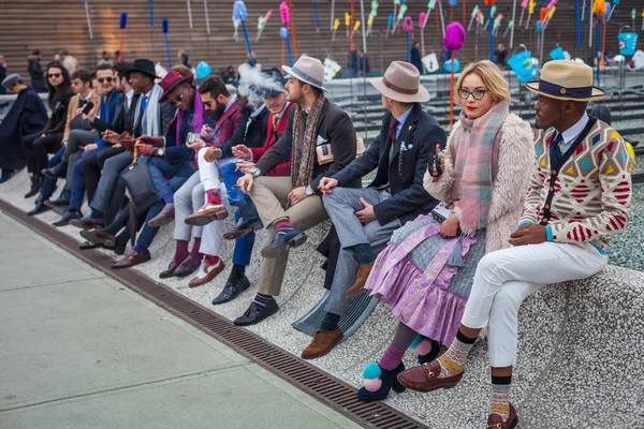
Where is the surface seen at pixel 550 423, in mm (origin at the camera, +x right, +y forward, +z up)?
(863, 2990, -790)

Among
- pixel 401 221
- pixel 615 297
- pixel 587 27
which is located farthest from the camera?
pixel 587 27

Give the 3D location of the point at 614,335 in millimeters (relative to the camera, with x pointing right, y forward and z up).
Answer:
(1064, 2877, -439)

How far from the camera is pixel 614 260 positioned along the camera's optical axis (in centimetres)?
426

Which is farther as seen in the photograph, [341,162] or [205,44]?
[205,44]

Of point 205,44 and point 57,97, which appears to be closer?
point 57,97

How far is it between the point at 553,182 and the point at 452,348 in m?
0.75

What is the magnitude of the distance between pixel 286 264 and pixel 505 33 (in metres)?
27.1

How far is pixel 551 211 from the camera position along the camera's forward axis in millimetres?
3055

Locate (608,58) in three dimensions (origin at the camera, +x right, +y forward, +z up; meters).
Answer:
(4.88, 13.48, 2.66)

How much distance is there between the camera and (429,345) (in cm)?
356

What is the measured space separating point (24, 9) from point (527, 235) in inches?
1192

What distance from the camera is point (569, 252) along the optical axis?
2.91 meters

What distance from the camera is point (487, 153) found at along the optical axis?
3438 millimetres

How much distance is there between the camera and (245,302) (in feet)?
16.9

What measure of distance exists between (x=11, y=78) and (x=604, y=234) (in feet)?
29.7

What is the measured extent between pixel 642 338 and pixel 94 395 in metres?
2.40

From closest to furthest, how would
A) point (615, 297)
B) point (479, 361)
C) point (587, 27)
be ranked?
point (615, 297) < point (479, 361) < point (587, 27)

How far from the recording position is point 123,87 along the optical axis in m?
7.33

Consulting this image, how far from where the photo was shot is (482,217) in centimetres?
342

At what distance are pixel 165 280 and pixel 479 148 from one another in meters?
3.18

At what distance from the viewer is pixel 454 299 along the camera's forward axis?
131 inches

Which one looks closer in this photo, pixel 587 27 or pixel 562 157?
pixel 562 157
